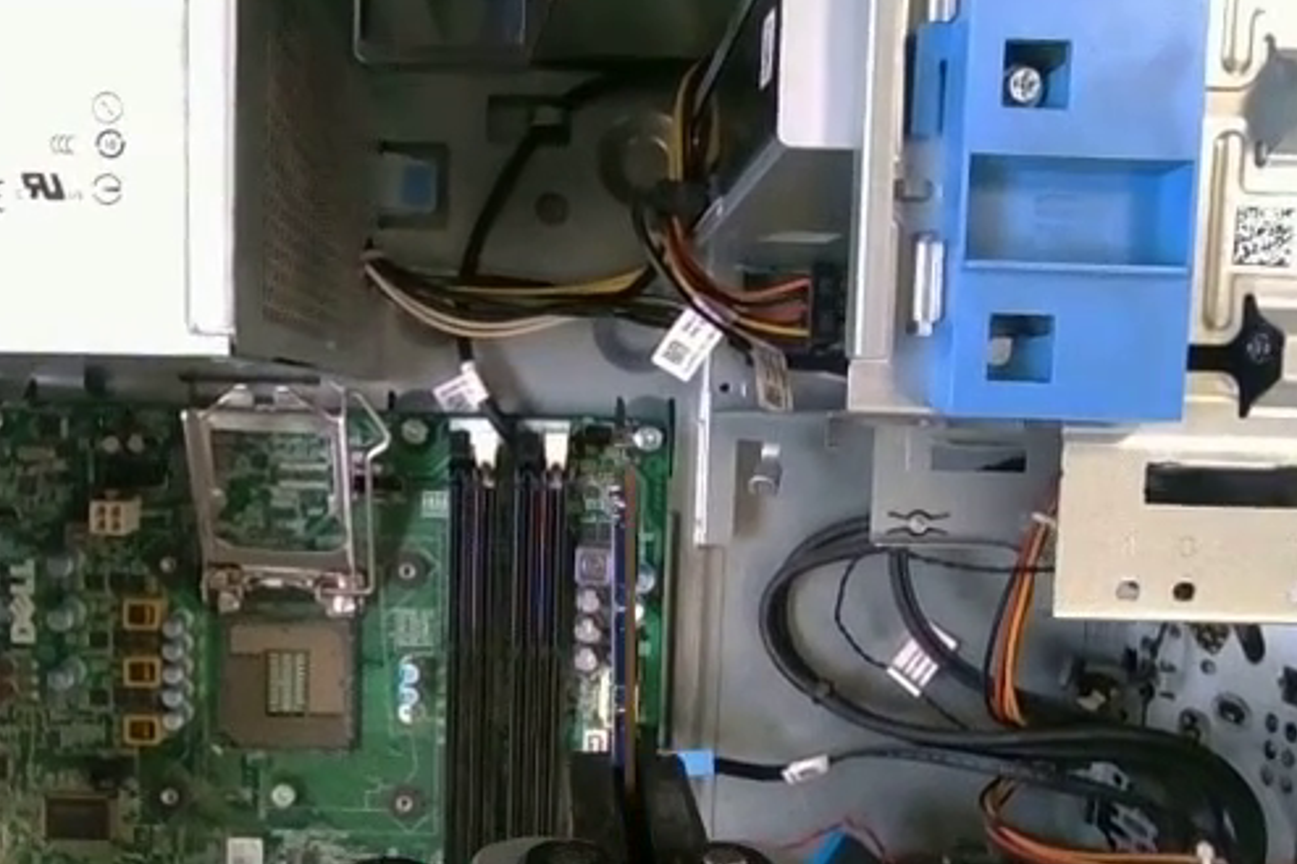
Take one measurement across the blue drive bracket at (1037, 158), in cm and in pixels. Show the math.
Physical span ≈ 4.6 cm
Opposite edges: (907, 150), (1196, 168)
Apparent span = √((1196 − 907)² + (168 − 150)²) = 290 px
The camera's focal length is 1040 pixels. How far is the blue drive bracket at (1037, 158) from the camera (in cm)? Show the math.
Distance from the camera = focal length × physical span / apparent span = 1040 × 4.6 / 290 = 16.5 cm
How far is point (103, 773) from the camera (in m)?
0.329
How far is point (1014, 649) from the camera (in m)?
0.282
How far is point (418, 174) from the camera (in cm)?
32.4
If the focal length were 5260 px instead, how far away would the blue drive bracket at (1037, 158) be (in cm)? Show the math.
Distance from the camera = focal length × physical span / apparent span = 5260 × 4.6 / 290 = 83.4 cm
